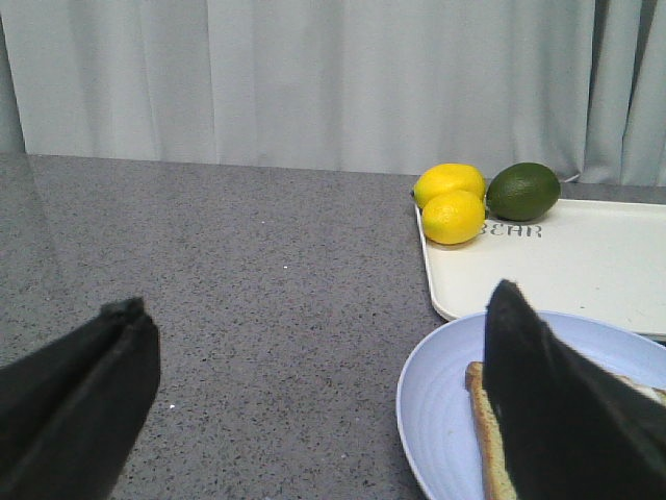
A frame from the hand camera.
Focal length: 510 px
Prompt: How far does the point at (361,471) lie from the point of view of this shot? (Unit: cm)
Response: around 30.6 cm

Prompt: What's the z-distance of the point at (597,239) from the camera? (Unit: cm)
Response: around 58.0 cm

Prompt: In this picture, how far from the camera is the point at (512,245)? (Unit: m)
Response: around 0.561 m

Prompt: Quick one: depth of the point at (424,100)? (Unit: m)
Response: around 0.707 m

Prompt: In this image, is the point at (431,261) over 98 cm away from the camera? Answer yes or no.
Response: no

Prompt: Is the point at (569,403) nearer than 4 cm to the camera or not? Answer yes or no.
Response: no

